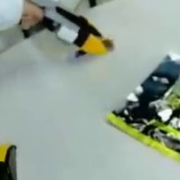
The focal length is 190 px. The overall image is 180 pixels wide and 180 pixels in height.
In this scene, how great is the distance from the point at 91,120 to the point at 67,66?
0.460 feet

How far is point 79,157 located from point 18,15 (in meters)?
0.24

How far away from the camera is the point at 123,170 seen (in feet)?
0.57

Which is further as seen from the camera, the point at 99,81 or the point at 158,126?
the point at 99,81

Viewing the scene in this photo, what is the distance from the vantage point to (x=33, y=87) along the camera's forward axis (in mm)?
318

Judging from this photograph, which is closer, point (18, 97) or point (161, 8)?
point (18, 97)

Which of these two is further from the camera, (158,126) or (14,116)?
(14,116)

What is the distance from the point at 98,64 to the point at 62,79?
0.07m

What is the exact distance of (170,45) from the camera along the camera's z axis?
1.035 ft

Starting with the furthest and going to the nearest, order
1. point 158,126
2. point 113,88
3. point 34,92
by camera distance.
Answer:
point 34,92 > point 113,88 > point 158,126

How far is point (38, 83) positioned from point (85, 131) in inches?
5.63

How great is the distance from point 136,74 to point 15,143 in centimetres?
20.1

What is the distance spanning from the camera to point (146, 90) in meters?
0.24

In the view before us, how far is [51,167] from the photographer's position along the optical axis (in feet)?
0.64

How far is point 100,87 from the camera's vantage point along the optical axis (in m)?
0.28

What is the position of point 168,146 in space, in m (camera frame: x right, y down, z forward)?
(0.079, 0.061, 0.177)

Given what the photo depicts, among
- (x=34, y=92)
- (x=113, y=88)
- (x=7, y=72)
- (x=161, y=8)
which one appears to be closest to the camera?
(x=113, y=88)

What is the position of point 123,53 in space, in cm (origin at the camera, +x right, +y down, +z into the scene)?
(6.1, -6.5, 33.0)

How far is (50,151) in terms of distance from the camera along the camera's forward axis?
211 mm

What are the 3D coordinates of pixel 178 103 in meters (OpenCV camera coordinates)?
(0.107, 0.019, 0.211)

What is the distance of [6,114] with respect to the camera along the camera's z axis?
0.28 m

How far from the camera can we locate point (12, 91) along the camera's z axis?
325 millimetres

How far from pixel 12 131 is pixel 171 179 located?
0.21 meters
